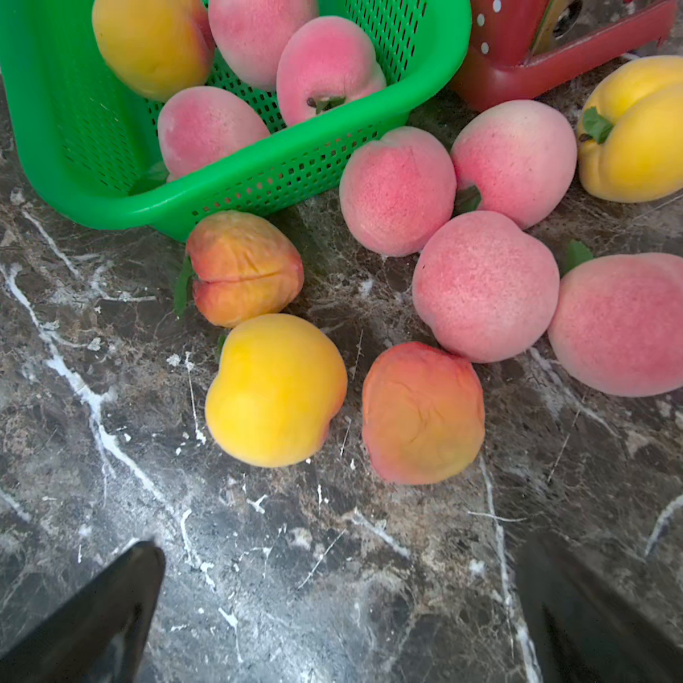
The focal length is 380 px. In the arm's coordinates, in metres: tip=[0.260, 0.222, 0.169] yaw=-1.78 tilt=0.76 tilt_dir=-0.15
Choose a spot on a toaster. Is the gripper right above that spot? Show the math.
Toaster: pixel (496, 71)
Where the gripper would land: (358, 500)
Error right in the image ≈ 0.096 m
Error up in the image ≈ 0.257 m
Image right, in the arm's axes = (cos(yaw), sin(yaw)) = (cos(-1.78), sin(-1.78)) = (-0.208, -0.978)
Image up, in the arm's axes = (-sin(yaw), cos(yaw)) = (0.978, -0.208)
Move = error right × image right + error up × image up = 0.096 × (-0.208, -0.978) + 0.257 × (0.978, -0.208) = (0.231, -0.147) m
Goal = tip + move = (0.260, 0.222) + (0.231, -0.147) = (0.491, 0.075) m
Length of the move = √(0.231² + (-0.147)²) = 0.274 m
Lined up (within 0.02 m)? 0.274 ≥ 0.02, so no
